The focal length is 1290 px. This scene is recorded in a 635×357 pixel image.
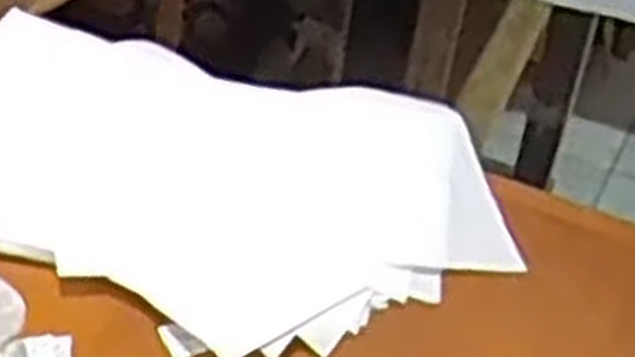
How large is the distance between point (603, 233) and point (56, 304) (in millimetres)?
416

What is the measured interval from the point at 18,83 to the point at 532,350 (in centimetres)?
46.5

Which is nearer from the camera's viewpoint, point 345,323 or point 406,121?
point 345,323

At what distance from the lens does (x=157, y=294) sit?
102.6 centimetres

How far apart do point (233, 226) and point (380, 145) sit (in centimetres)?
13.5

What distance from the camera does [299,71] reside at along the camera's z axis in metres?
1.96

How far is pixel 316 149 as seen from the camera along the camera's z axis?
1.05m

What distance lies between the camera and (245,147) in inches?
41.45

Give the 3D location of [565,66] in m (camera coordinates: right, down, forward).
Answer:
(0.302, -0.138, 1.631)

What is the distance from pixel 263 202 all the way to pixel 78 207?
0.15 metres

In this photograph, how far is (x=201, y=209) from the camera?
104.2 cm

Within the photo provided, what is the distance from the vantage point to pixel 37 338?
812 millimetres

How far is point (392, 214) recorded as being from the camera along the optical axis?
1.02 metres

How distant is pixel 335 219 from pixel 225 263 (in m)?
0.10

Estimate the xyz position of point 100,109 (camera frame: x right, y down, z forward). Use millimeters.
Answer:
(-178, -57, 1047)

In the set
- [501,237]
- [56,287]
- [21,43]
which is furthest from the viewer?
[21,43]

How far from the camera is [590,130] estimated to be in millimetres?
2250

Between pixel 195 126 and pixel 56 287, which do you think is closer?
pixel 56 287

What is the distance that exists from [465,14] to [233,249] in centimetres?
79.0

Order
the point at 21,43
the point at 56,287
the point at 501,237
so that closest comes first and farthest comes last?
the point at 56,287 → the point at 501,237 → the point at 21,43

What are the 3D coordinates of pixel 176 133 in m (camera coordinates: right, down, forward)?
(-0.115, -0.037, 1.051)

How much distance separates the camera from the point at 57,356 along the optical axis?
80.7 centimetres
